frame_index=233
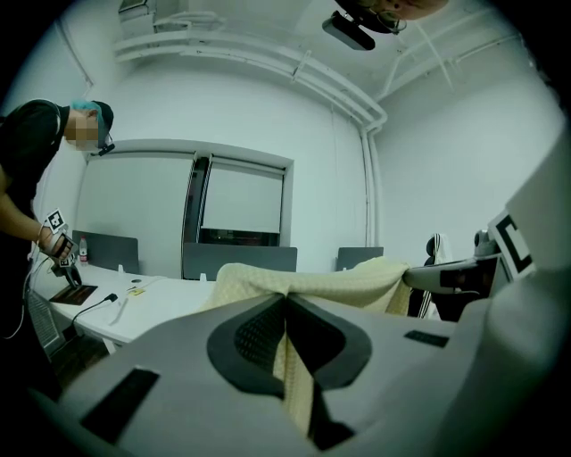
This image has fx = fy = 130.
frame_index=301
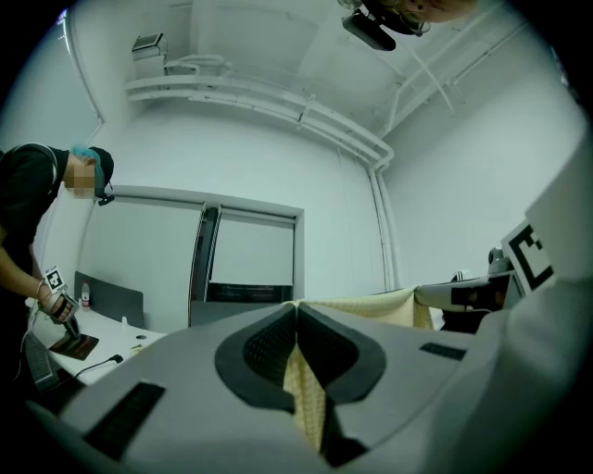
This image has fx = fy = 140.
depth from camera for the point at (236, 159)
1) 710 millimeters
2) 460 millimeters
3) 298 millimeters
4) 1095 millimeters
4
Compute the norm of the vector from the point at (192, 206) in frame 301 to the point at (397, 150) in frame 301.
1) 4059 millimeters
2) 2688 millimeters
2
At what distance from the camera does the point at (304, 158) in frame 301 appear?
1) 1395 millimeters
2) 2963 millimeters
1
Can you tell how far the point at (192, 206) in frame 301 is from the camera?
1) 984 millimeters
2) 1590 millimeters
1
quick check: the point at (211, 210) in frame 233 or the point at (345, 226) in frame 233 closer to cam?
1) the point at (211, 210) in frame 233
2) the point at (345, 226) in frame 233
1
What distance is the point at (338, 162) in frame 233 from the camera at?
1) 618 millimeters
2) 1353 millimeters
2
